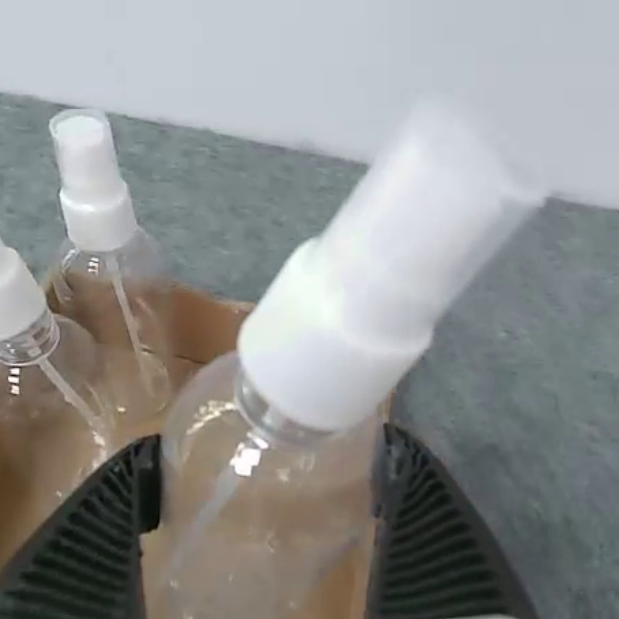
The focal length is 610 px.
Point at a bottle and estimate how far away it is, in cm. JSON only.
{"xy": [111, 280], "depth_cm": 23.0}
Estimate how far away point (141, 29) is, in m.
0.380
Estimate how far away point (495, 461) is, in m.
0.296
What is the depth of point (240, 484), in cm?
11.0
